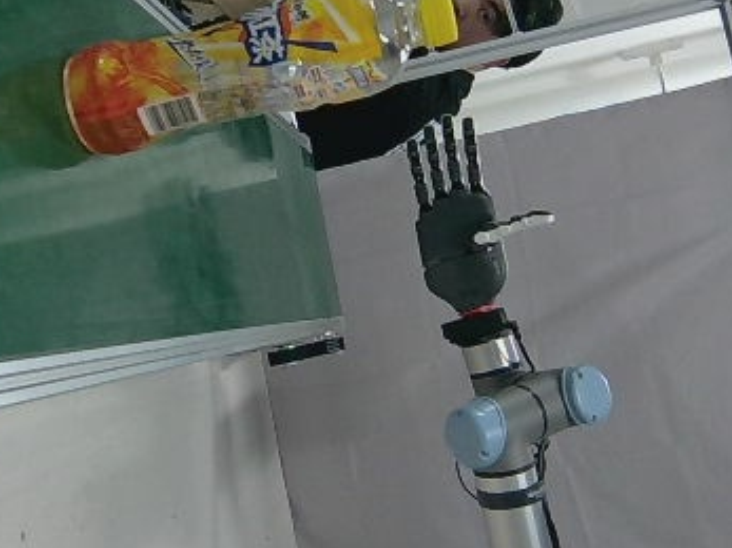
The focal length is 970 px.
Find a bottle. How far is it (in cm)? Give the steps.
Location: (325, 45)
Edges: (69, 108), (453, 12)
Apparent size = sqrt((453 - 69)^2 + (108 - 12)^2) = 396 px
True size ≈ 22.6 cm
Distance from the camera = focal length * true size / apparent size = 970 * 22.6 / 396 = 55.4 cm
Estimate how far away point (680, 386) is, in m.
1.59
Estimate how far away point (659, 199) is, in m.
1.62
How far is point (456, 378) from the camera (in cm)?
166.0
